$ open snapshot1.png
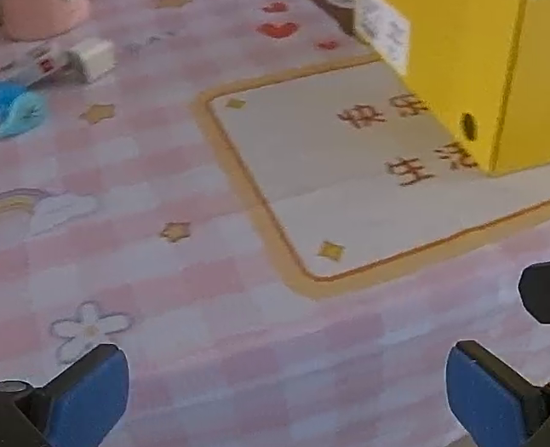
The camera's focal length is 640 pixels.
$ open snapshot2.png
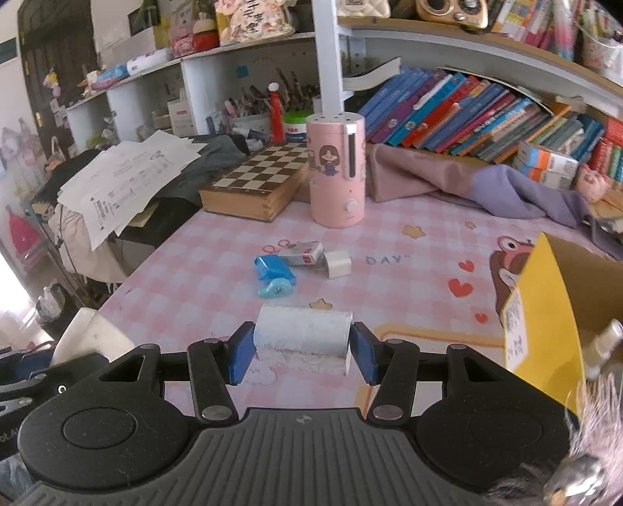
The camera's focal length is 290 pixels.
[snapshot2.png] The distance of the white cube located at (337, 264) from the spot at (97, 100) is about 141 cm.
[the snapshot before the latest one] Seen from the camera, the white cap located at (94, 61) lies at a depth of 47 cm.
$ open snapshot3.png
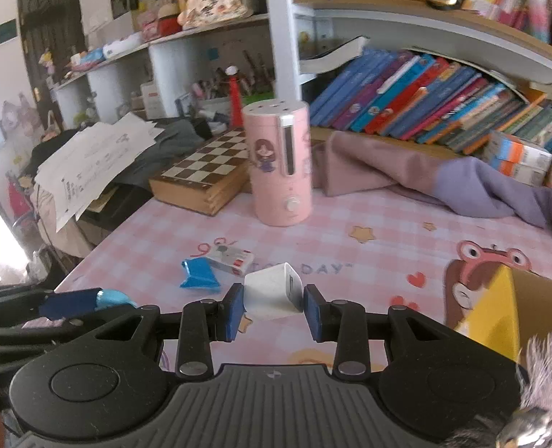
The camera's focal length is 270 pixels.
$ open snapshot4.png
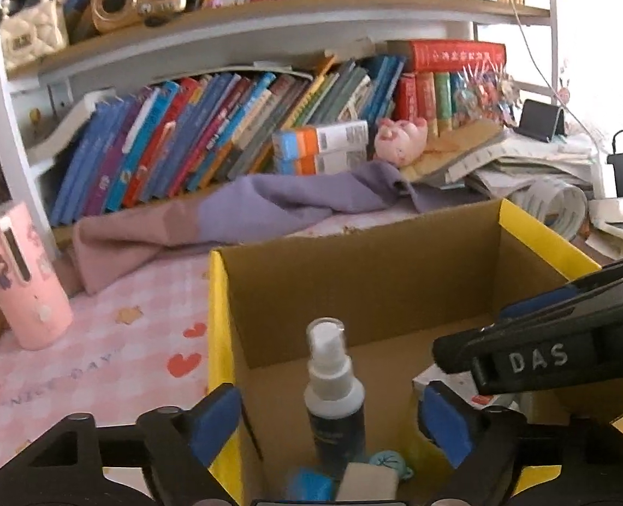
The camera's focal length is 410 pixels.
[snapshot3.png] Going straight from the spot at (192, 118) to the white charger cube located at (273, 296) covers 62 cm.
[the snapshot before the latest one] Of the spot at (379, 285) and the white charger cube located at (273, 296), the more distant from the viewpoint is the spot at (379, 285).
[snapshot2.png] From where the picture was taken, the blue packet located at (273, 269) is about 35 cm away.
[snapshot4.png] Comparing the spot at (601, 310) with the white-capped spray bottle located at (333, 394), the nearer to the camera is the spot at (601, 310).
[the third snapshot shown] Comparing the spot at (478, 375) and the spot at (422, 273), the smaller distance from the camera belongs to the spot at (478, 375).
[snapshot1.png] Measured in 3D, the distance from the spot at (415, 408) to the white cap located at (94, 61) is 34 cm.
